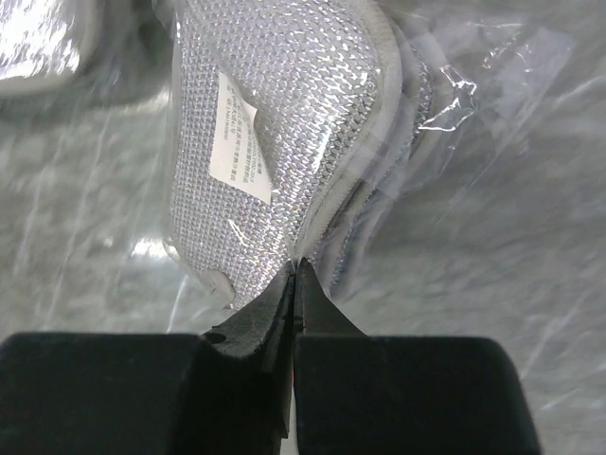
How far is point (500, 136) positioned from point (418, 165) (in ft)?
0.162

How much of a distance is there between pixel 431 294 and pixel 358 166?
12.4 cm

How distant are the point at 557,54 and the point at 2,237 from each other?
35.0 centimetres

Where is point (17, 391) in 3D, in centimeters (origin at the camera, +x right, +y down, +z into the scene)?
(-2.5, 1.4, 3.1)

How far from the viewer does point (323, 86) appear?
0.462ft

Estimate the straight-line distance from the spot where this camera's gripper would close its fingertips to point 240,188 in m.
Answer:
0.044

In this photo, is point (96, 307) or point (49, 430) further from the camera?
point (96, 307)

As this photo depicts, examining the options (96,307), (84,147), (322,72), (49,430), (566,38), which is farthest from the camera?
(96,307)

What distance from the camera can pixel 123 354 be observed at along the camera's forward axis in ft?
0.108

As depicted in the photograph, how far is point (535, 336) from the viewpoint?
0.239 m

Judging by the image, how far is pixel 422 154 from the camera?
0.693 ft

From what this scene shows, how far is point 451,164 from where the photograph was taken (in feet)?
0.710

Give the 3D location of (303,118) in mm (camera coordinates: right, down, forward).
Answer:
(-3, -42, 145)

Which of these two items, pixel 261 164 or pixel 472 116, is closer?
pixel 261 164

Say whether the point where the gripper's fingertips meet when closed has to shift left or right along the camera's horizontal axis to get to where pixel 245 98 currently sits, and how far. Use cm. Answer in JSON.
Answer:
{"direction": "left", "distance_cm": 2.1}

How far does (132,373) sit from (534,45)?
0.244 meters

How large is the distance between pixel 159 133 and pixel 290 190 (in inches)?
4.38

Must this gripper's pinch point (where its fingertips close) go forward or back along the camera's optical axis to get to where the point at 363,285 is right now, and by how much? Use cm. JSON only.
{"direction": "forward", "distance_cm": 8.6}

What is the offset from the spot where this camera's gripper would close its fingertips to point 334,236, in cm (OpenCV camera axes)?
(1.6, -1.4, 1.1)

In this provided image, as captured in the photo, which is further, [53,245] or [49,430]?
[53,245]

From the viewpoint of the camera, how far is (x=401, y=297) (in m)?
0.236

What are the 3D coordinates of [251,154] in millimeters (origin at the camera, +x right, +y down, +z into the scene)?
(-25, -29, 154)

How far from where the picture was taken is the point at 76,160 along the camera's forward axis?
0.224 m

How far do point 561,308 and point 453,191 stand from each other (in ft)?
0.347

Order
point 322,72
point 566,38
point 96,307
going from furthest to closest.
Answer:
point 96,307 > point 566,38 > point 322,72

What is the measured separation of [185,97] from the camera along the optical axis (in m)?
0.164

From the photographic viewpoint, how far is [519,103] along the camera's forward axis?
20.7 cm
